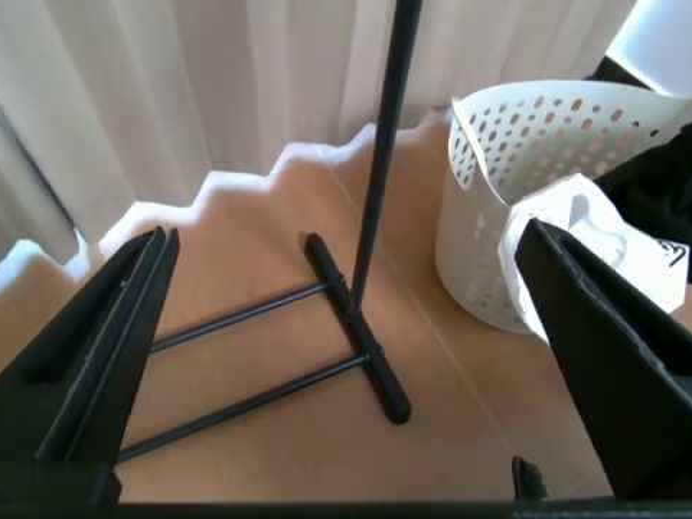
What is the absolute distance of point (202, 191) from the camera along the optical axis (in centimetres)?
107.7

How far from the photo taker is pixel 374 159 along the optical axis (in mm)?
558

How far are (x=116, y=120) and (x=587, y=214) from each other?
772mm

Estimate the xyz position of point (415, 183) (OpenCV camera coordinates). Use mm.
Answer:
(164, -181, 1145)

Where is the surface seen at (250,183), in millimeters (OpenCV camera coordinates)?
(-225, -178, 1100)

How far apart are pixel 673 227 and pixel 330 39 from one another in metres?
0.648

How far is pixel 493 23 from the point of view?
107.8cm

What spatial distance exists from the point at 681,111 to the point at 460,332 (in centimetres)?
51.7

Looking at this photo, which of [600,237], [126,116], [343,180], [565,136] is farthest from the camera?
[343,180]

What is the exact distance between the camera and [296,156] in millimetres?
1159

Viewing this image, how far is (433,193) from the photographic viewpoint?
1.129 m

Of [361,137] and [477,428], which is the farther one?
[361,137]

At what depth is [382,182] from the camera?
58.8cm

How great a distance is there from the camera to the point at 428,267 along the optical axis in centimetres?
100.9

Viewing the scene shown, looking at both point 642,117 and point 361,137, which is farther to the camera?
point 361,137

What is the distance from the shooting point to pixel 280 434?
790 mm

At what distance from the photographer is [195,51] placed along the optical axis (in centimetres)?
80.5

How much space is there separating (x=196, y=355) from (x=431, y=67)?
79.7 cm

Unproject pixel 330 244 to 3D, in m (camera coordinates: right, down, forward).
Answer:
(-0.034, -0.034, 1.020)

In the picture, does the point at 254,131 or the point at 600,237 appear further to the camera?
the point at 254,131

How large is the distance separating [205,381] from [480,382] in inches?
19.41

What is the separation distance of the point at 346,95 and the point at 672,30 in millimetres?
811

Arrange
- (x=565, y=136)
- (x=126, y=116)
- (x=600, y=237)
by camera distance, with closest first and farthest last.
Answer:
(x=600, y=237) < (x=126, y=116) < (x=565, y=136)
